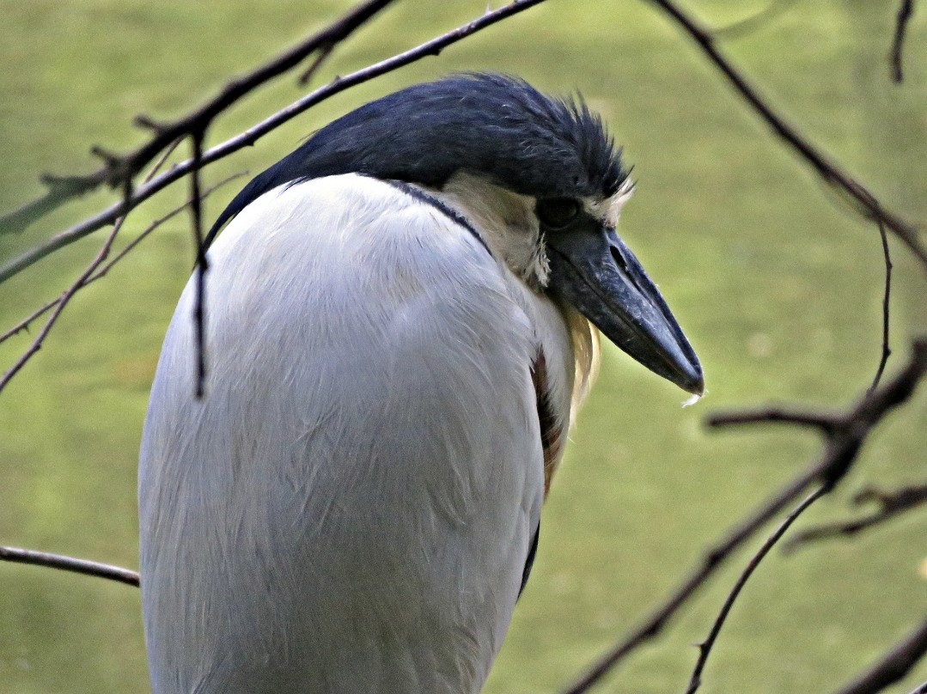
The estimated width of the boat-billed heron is 17.1 cm.
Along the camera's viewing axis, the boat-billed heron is 78.2 cm out.
